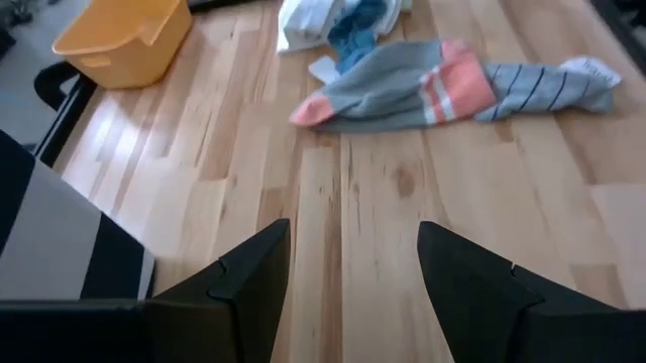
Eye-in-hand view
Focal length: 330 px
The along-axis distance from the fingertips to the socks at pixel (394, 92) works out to 12 inches.
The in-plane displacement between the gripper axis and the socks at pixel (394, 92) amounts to 3 inches to the right and 1 inch up.
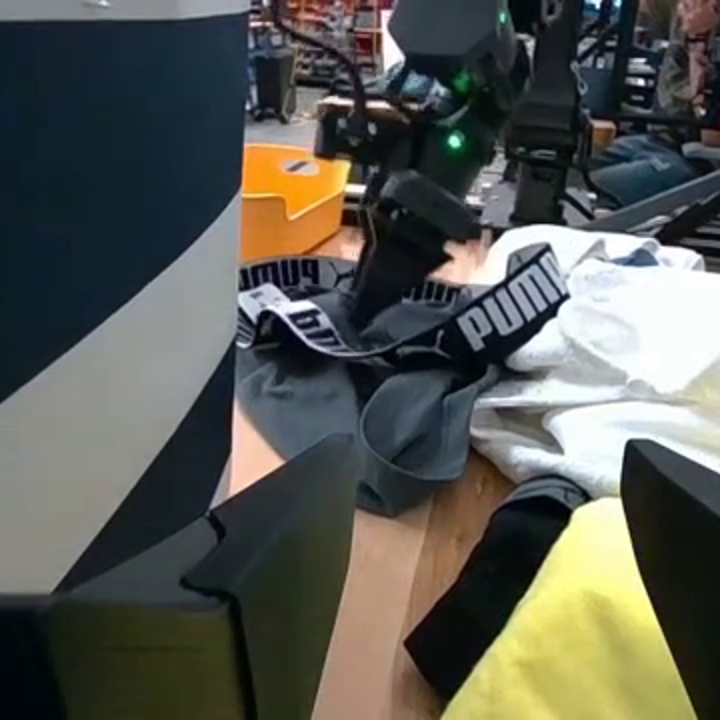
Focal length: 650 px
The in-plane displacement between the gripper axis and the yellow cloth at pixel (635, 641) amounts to 2 inches to the right and 4 inches down.
